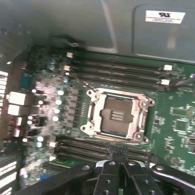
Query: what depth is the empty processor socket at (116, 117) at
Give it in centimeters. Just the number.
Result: 23.7
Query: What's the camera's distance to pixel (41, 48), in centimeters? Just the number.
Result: 27.5
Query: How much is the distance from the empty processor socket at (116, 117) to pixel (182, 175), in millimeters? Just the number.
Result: 152
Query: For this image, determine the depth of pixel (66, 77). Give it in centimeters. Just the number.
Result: 25.6
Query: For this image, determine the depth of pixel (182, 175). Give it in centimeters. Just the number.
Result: 8.6
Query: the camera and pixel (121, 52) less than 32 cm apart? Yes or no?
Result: yes
